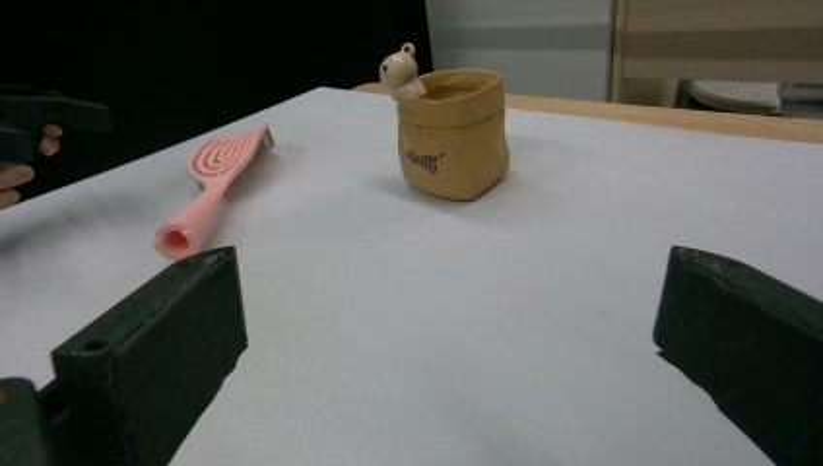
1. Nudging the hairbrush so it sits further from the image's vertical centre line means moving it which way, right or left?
left
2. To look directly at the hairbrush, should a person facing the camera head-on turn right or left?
right
